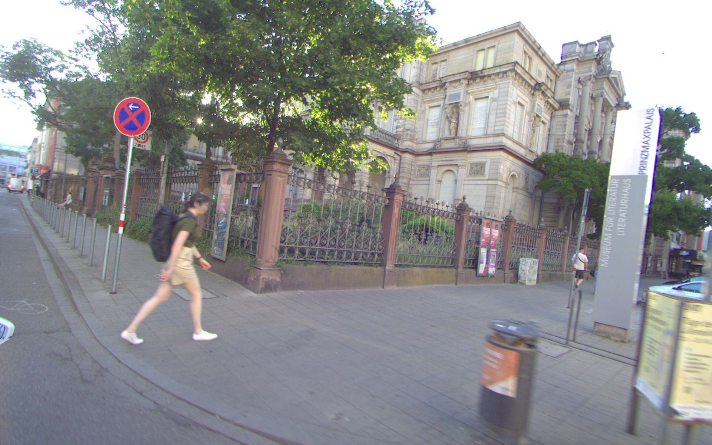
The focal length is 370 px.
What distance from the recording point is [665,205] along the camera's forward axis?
68.5ft

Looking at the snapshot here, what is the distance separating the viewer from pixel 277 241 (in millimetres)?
6851

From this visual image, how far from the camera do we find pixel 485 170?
26.3 metres

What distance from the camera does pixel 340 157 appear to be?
10166 millimetres

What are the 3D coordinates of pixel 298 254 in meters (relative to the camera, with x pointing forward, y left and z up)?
(7.44, 1.20, -0.43)

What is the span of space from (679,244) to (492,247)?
57122mm

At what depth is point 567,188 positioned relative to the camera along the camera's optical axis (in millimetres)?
25055

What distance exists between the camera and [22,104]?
2629cm

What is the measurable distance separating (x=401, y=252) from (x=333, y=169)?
2.78 m

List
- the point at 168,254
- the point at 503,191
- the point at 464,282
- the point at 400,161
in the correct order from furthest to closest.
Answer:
the point at 400,161
the point at 503,191
the point at 464,282
the point at 168,254

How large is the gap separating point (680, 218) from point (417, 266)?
21161 millimetres

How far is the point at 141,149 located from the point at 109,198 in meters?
8.28

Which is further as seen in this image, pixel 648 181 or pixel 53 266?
pixel 53 266

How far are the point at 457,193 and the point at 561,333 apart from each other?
21.6m

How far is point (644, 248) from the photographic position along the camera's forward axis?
7.13 m

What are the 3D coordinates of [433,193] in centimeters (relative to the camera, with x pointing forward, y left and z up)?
(2930, -610, 300)

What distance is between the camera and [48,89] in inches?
1058

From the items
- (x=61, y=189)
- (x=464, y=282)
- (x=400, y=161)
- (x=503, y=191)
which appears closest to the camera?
(x=464, y=282)

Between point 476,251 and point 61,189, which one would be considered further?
point 61,189

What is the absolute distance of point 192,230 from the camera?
414 cm

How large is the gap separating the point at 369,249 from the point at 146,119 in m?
5.25

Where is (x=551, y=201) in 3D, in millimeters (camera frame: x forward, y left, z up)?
(31012, -16463, 2551)
